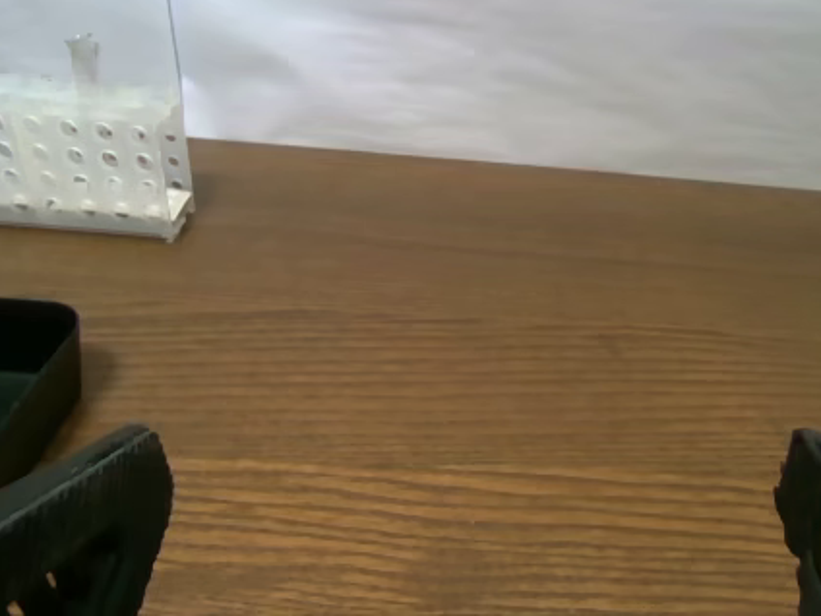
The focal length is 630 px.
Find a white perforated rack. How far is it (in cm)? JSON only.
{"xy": [20, 152], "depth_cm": 41.0}
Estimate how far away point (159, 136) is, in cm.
41.2
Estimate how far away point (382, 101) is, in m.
0.596
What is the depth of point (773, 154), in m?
0.644
